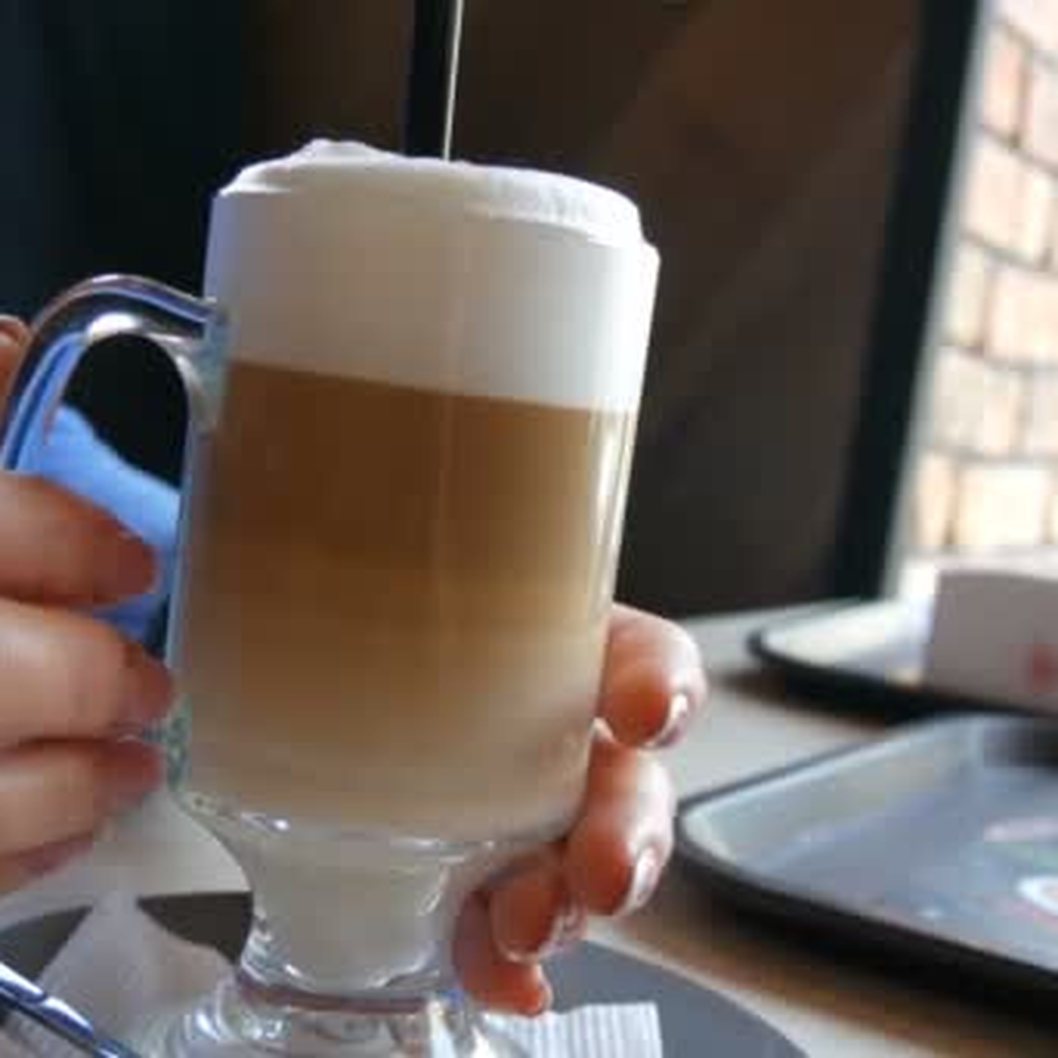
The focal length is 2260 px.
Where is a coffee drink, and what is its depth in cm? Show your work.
Position in the image: (412, 496)
Edges: (369, 830), (450, 168)
Size in pixels = sqrt((450 - 369)^2 + (830 - 168)^2) = 667 px
Physical size ≈ 11.6 cm
Distance = focal length * physical size / size in pixels = 2260 * 11.6 / 667 = 39.3 cm
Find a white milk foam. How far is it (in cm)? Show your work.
Position in the image: (434, 276)
Edges: (211, 242), (648, 310)
Size in pixels = sqrt((648 - 211)^2 + (310 - 242)^2) = 442 px
Physical size ≈ 7.6 cm
Distance = focal length * physical size / size in pixels = 2260 * 7.6 / 442 = 38.9 cm
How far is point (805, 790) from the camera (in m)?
0.572
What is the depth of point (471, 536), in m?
0.393
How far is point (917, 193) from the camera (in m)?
1.001
